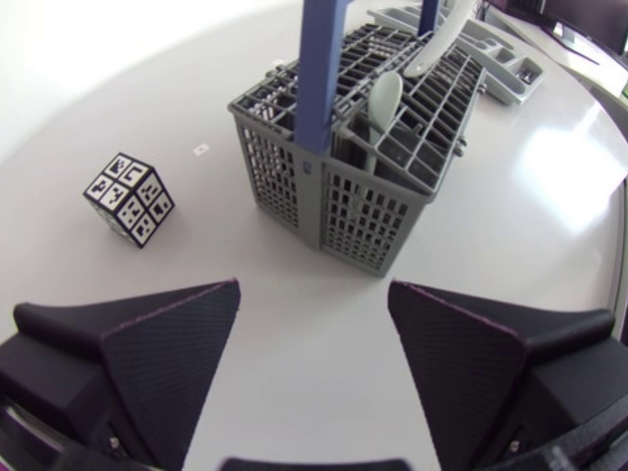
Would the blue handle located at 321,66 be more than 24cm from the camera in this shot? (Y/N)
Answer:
N.
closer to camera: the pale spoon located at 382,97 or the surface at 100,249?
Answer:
The pale spoon located at 382,97.
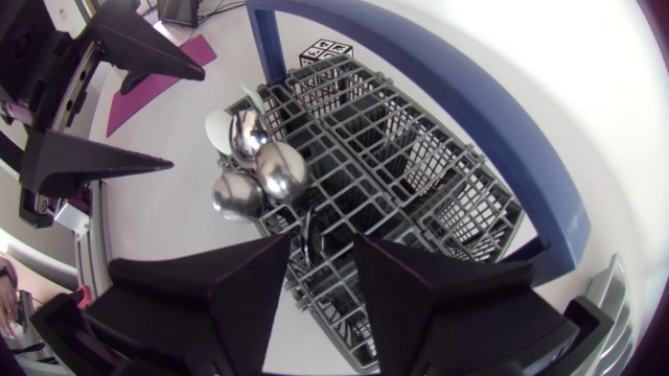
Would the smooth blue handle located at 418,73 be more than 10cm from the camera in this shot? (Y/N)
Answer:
N.
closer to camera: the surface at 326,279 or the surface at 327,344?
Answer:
The surface at 326,279.
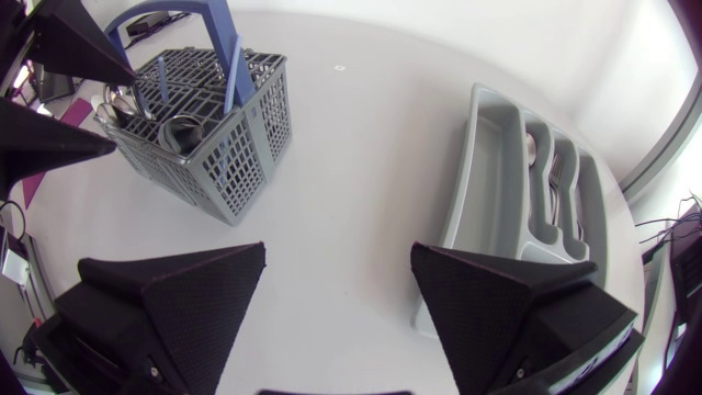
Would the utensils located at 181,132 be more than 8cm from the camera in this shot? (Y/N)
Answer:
Y.
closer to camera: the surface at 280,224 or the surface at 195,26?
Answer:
The surface at 280,224.
